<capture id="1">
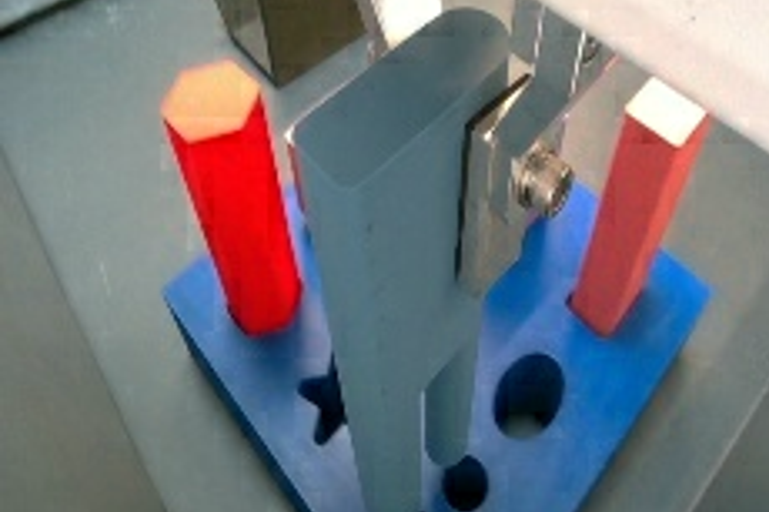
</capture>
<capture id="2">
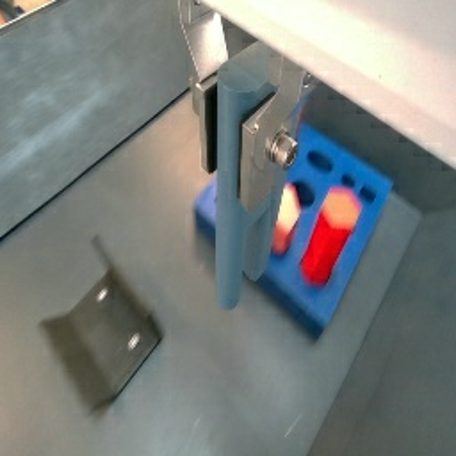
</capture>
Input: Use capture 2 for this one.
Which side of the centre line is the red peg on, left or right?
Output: right
